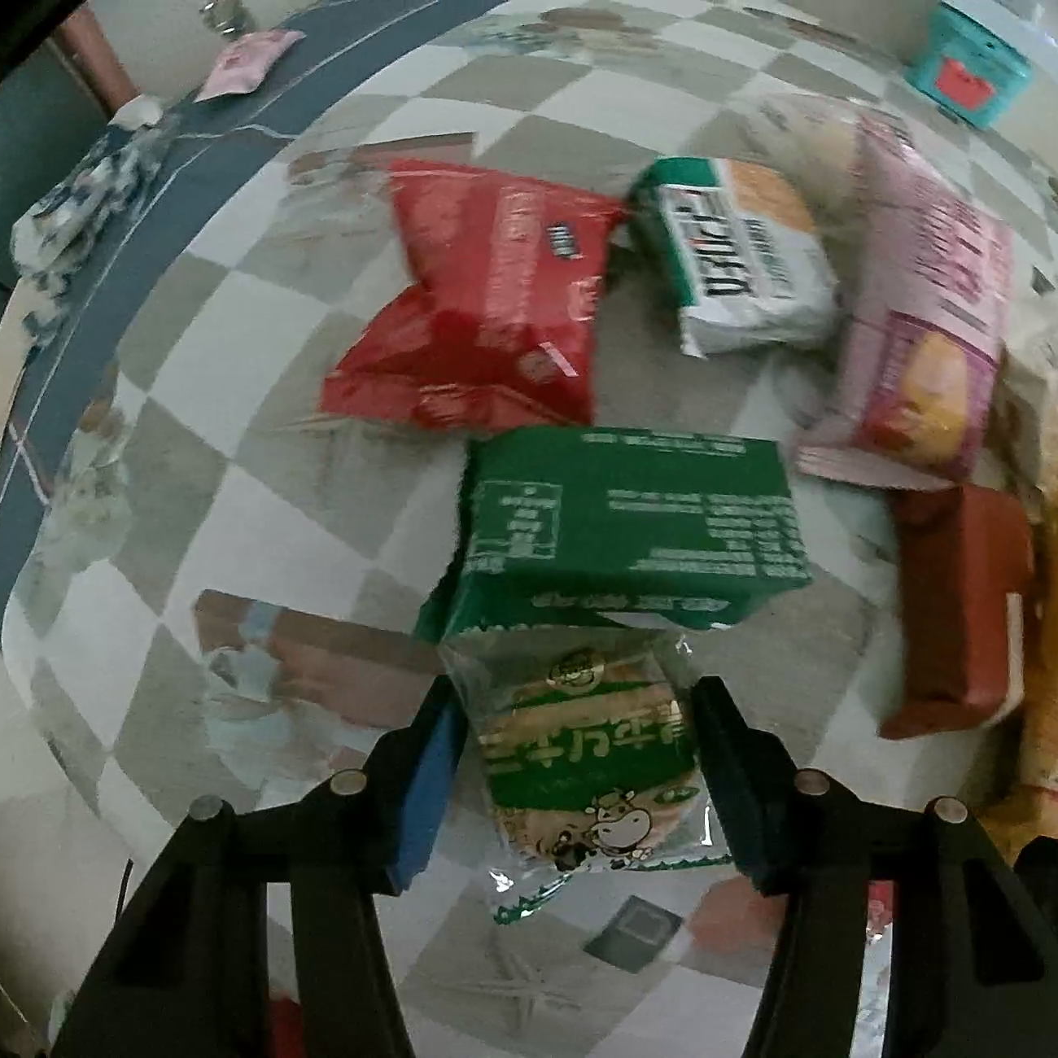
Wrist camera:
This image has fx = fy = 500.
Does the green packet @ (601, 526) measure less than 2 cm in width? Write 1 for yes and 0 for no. 0
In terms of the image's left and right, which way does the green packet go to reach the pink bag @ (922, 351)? Right
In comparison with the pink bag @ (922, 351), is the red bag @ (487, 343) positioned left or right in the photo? Left
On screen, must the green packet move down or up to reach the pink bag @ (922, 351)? Up
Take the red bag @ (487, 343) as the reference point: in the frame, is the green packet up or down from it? Down
